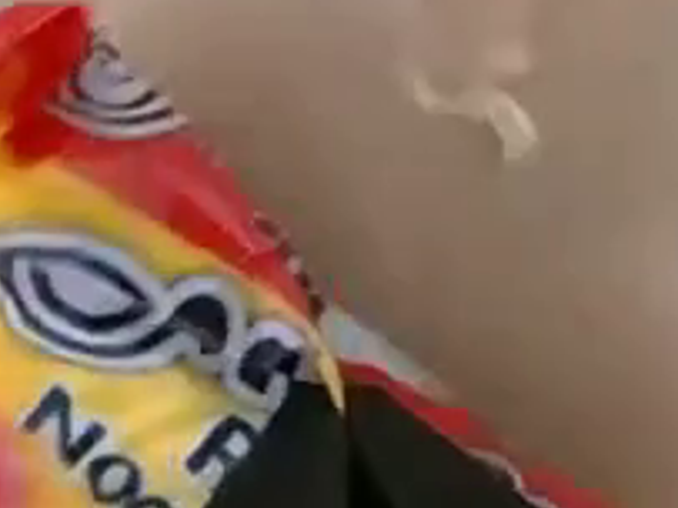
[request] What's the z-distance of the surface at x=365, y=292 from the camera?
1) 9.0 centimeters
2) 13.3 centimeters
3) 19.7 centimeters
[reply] 2
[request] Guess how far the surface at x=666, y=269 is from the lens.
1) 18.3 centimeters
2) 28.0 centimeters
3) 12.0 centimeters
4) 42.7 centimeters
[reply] 3
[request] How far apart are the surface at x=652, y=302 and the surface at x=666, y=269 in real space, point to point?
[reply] 0.4 centimeters
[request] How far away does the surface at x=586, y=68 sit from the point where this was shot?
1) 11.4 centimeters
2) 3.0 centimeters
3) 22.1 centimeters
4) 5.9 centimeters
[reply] 1
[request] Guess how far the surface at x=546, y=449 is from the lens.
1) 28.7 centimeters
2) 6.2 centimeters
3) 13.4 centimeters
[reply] 3
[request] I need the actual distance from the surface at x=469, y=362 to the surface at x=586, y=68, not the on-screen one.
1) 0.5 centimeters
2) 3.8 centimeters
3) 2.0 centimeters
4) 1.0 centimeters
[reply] 2
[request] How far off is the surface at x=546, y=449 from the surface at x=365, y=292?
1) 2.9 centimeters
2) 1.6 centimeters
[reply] 1
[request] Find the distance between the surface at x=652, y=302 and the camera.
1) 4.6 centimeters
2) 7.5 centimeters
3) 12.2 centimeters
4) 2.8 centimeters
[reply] 3
